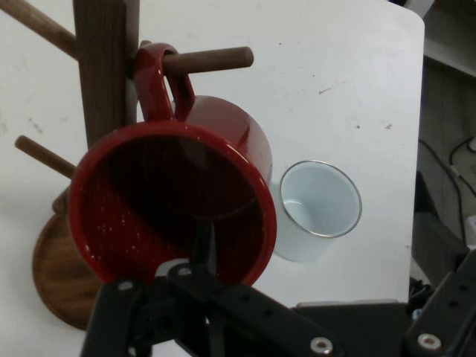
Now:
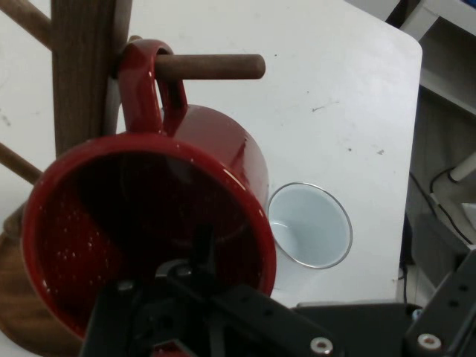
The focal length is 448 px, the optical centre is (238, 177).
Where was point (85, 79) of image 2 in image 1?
[107, 81]
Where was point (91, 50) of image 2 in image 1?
[110, 58]
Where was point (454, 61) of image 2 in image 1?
[464, 31]
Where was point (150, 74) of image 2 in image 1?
[159, 72]
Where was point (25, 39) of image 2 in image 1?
[47, 52]
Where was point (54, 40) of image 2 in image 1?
[80, 52]
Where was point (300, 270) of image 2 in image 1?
[314, 240]
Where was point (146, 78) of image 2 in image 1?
[157, 76]
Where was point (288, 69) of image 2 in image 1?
[293, 55]
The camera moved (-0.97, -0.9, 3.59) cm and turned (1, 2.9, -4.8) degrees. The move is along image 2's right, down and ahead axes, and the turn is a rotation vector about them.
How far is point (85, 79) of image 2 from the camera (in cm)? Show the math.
Match in image 1: (107, 81)
Lens distortion: small
With the camera's turn undone = (107, 81) rotated by (-1, -2.9, 4.8) degrees = (91, 76)
Shift in x = 91 - 85 = 6 px, too small to triangulate
Depth by eye ≈ 17.6 cm
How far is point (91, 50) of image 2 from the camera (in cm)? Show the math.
Match in image 1: (110, 58)
Lens distortion: small
With the camera's turn undone = (110, 58) rotated by (-1, -2.9, 4.8) degrees = (96, 53)
Shift in x = 96 - 91 = 5 px, too small to triangulate
Depth by eye ≈ 16.6 cm
